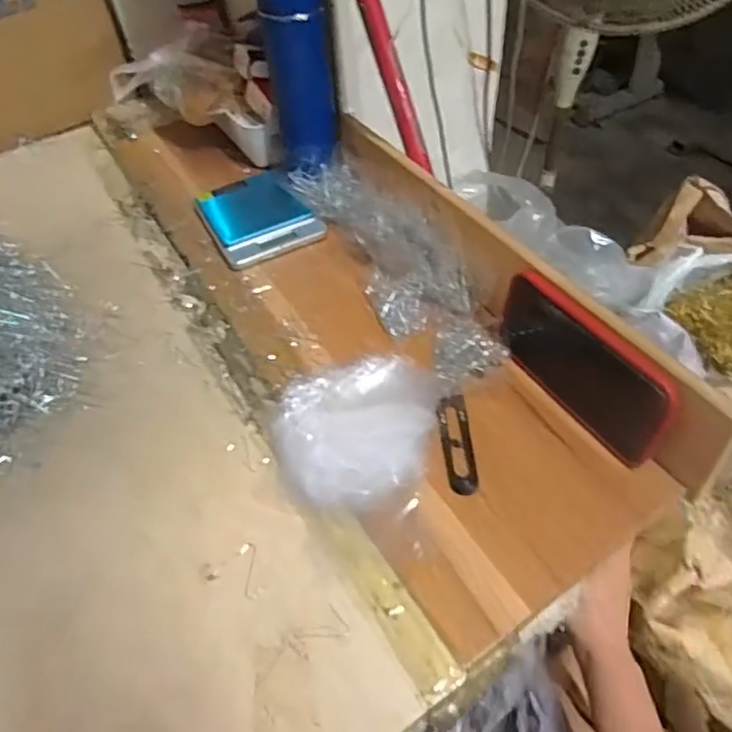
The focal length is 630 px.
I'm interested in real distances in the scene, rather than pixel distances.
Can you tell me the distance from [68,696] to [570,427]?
365 millimetres

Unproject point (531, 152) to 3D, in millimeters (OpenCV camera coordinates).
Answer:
(337, -436, 1231)

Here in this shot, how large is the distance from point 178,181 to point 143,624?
490 millimetres

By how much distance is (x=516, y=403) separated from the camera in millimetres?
493

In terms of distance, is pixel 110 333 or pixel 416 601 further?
pixel 110 333

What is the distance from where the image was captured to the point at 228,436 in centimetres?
49.7

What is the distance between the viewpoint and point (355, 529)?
1.436 ft

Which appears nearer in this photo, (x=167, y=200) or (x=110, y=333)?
(x=110, y=333)

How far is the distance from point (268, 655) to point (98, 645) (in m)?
0.10

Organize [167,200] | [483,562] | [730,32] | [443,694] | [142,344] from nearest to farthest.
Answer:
1. [443,694]
2. [483,562]
3. [142,344]
4. [167,200]
5. [730,32]

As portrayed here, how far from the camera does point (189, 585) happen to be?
427 mm

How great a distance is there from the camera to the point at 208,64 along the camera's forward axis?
68.6 cm

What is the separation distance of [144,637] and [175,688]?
0.04 metres

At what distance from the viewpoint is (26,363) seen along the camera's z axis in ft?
1.58

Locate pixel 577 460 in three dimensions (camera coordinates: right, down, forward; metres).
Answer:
(0.154, 0.066, 0.464)

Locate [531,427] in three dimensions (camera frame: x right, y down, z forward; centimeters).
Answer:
(12.6, 4.4, 48.1)

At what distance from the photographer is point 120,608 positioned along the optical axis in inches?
16.67

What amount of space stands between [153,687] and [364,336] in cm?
28.5

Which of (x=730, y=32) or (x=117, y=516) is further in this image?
(x=730, y=32)

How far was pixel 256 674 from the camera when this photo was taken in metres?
0.39

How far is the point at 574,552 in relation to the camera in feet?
1.39

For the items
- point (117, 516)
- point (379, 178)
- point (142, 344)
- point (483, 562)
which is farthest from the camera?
point (379, 178)

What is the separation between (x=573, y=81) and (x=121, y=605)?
42.71 inches
